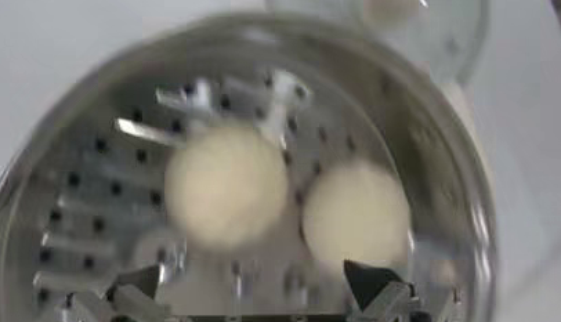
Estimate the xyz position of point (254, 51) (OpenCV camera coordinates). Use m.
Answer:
(-0.017, -0.069, 0.289)

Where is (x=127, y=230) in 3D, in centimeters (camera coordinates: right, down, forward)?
(-9.1, 4.1, 26.6)

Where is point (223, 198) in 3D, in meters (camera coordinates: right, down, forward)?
(-0.032, 0.020, 0.249)

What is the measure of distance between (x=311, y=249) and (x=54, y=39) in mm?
276

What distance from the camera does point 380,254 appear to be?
0.927 feet

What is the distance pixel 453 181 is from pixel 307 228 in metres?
0.097

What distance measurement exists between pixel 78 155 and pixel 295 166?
0.453 ft

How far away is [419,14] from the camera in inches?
20.74

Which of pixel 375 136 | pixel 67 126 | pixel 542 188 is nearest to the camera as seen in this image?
pixel 67 126

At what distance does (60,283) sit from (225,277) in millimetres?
100

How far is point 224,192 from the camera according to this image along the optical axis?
0.816 ft

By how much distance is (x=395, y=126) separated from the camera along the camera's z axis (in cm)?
32.0

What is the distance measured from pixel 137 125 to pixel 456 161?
19.5 cm

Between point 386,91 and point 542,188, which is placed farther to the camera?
point 542,188

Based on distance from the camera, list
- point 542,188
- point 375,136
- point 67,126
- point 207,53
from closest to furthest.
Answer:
point 67,126 → point 207,53 → point 375,136 → point 542,188

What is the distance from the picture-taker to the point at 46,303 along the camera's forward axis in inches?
9.88

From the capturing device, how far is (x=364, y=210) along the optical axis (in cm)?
28.3

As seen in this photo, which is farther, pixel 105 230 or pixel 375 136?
pixel 375 136

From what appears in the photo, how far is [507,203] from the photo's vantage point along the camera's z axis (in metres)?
0.594

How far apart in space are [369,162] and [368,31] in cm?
21.9

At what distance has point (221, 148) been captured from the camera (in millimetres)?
255

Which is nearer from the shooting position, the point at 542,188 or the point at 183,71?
the point at 183,71

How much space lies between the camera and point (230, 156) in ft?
0.830
